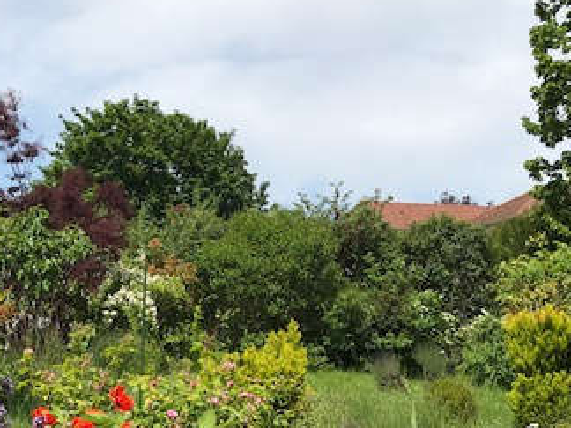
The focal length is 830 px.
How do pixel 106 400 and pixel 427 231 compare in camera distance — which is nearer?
pixel 106 400

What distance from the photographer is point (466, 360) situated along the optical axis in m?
13.6

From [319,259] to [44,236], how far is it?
277 inches

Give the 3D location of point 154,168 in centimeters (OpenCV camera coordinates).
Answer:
(-582, -200, 3699)

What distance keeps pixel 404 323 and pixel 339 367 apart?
155cm

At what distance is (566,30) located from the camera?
1877 cm

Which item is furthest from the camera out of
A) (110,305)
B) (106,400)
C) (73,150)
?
(73,150)

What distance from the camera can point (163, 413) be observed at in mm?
4706

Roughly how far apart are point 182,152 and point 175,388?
32879 mm

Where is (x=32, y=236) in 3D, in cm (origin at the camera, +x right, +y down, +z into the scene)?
(-316, 29, 1031)

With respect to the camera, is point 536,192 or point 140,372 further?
point 536,192

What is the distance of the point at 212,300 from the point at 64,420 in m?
12.6

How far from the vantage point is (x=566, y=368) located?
365 inches

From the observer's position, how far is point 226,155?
3861cm

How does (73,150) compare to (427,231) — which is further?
(73,150)

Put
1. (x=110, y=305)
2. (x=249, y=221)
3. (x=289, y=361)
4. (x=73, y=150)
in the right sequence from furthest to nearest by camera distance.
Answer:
(x=73, y=150) → (x=249, y=221) → (x=110, y=305) → (x=289, y=361)

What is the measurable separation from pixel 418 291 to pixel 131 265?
249 inches

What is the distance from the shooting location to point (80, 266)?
1098 centimetres

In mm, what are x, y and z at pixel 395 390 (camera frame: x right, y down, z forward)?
(1574, 2525, 11856)

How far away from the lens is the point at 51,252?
10410 mm

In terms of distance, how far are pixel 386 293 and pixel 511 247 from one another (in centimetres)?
406

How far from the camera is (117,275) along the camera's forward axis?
44.8 ft

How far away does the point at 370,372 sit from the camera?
50.4 ft
